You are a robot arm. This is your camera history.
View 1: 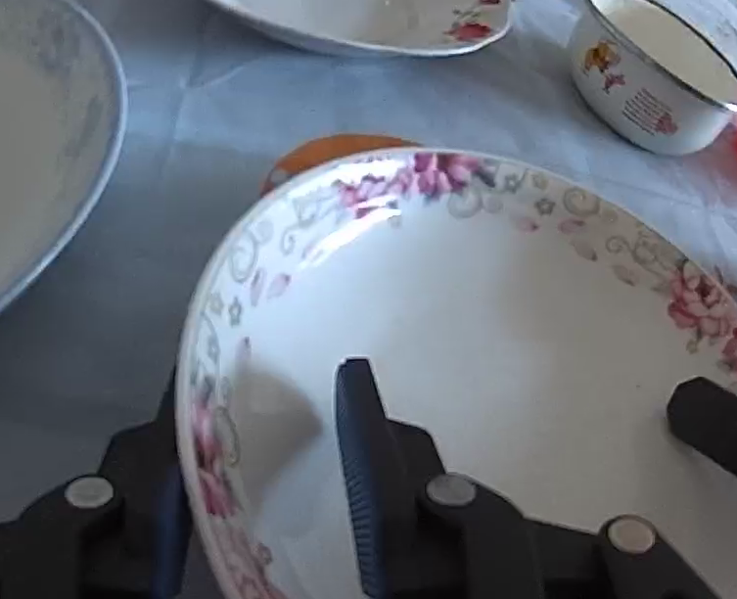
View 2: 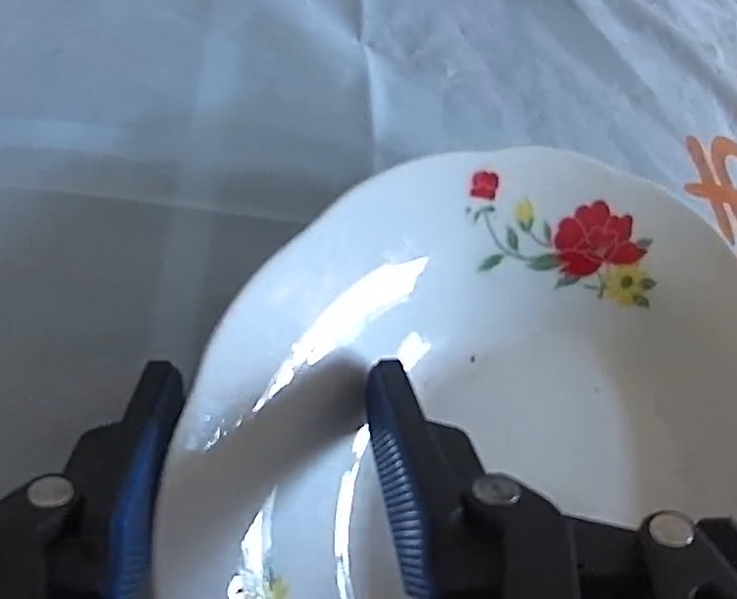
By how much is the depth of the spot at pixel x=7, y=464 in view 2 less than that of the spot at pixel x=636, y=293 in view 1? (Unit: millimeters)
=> 77 mm
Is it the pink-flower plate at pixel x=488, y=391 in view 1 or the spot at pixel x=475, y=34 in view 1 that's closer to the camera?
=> the pink-flower plate at pixel x=488, y=391 in view 1
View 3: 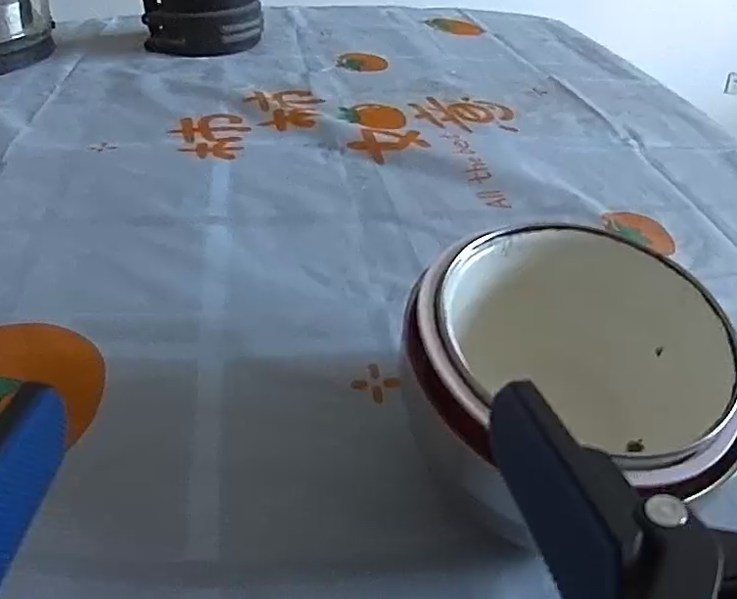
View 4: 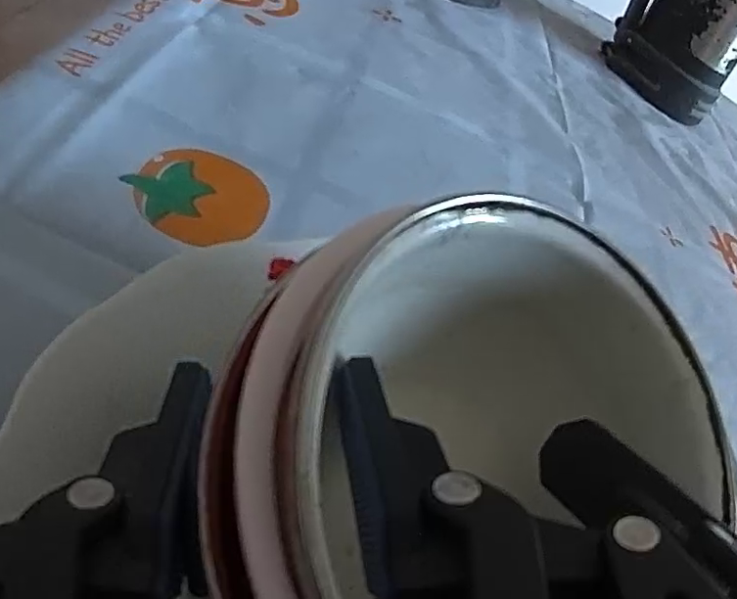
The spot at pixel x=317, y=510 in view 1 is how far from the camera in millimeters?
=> 123 mm
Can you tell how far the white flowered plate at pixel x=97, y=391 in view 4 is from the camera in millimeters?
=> 118 mm
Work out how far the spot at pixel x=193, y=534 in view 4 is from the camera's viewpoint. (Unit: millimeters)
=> 80 mm
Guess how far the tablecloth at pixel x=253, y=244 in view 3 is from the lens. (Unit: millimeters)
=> 316 mm
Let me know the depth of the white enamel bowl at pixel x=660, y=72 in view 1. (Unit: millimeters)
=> 228 mm
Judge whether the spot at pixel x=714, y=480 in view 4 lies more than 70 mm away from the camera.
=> yes
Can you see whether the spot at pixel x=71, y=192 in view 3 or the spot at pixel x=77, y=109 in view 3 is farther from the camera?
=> the spot at pixel x=77, y=109 in view 3
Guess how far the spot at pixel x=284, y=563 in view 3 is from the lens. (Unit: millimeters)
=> 182 mm
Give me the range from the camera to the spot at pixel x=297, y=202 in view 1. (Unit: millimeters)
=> 146 mm
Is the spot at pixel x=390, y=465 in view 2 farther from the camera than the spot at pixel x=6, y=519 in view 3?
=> yes
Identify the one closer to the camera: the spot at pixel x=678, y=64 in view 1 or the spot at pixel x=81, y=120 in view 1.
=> the spot at pixel x=81, y=120 in view 1
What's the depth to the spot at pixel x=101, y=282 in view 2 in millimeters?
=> 132 mm
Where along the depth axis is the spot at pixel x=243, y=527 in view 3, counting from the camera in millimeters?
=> 191 mm
